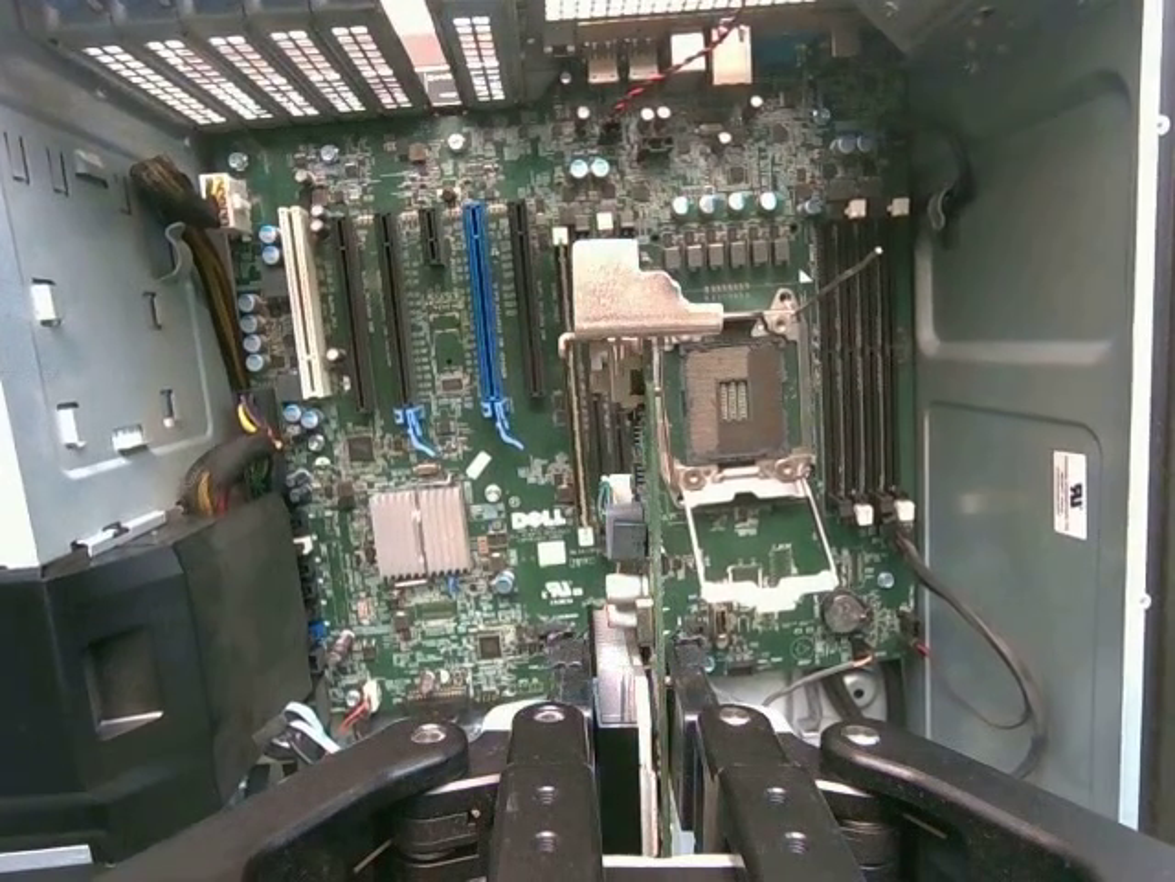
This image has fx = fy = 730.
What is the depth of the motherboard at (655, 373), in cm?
35.2
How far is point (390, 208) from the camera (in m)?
0.334
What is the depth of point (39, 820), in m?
0.216
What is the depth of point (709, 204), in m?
0.336
